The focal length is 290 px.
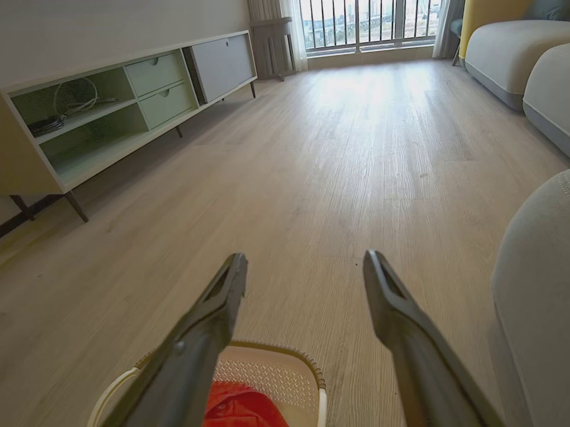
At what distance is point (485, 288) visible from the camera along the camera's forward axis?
623mm

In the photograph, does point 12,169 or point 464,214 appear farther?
point 12,169

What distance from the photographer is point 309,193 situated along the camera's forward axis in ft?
3.614

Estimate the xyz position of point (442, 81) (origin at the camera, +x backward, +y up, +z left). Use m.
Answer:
(-2.117, 0.995, -1.186)

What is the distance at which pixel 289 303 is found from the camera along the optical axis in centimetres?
69.5

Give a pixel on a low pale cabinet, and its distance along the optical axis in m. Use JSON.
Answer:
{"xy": [0, 136], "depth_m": 0.986}

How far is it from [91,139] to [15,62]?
425 mm

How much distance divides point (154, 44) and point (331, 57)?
2.064m

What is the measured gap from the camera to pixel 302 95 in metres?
2.427

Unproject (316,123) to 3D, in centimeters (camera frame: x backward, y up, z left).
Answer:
(-176.6, 54.5, -19.5)

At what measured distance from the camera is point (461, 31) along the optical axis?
2.246 metres

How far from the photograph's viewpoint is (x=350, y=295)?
68.2 cm

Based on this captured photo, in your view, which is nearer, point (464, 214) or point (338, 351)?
point (338, 351)

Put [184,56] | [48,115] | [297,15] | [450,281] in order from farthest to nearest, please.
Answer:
[297,15], [184,56], [48,115], [450,281]

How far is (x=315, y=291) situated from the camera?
711 millimetres

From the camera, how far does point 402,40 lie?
121.65 inches

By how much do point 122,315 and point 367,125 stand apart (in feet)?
4.687

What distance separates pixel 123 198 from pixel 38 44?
755 millimetres
